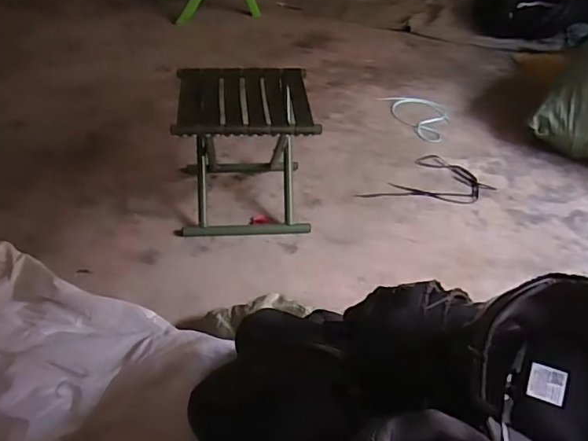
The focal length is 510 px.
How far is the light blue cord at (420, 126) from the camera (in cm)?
165.4
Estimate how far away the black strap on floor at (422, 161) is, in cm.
140.3
